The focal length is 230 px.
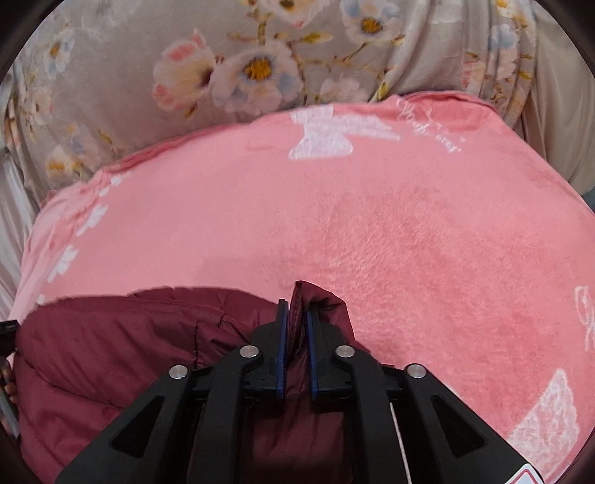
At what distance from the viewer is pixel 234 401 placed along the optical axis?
0.179ft

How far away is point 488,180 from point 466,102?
1.221 ft

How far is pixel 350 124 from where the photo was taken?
1.392ft

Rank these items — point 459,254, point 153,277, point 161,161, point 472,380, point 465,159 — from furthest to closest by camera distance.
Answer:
point 161,161 > point 465,159 > point 153,277 > point 459,254 > point 472,380

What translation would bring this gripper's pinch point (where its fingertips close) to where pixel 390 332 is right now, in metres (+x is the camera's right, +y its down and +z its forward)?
(0.060, 0.019, 0.010)

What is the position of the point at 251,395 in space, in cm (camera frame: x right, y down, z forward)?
(-1.6, 4.9, 6.6)

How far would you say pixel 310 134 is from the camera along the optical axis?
1.356 feet

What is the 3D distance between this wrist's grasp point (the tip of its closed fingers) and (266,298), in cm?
5.5

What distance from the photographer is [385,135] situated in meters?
0.373

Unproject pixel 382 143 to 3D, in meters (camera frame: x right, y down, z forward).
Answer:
(0.142, -0.182, 0.346)

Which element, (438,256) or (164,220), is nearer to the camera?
(438,256)

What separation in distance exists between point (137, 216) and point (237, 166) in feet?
0.667

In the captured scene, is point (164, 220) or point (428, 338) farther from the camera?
point (164, 220)

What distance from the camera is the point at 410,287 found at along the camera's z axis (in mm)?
160

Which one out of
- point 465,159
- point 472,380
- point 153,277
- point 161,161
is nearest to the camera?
point 472,380

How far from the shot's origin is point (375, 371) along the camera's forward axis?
0.220ft

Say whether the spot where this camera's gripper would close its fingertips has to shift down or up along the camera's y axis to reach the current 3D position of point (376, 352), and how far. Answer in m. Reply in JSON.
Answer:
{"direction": "down", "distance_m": 0.029}

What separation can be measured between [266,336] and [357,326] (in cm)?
7.9

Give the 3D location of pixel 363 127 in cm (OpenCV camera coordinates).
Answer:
(13.0, -24.9, 41.0)

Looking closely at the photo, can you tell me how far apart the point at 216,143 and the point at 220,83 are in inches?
6.08

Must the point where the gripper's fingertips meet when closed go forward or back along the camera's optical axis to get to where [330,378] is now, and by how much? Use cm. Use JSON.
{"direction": "back", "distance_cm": 5.9}

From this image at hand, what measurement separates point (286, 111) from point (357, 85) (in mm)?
202

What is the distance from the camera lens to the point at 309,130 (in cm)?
42.8

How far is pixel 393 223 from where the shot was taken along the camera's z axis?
0.692ft

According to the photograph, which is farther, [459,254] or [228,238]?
[228,238]

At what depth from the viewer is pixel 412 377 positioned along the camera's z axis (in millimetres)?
62

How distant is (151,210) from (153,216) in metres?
0.026
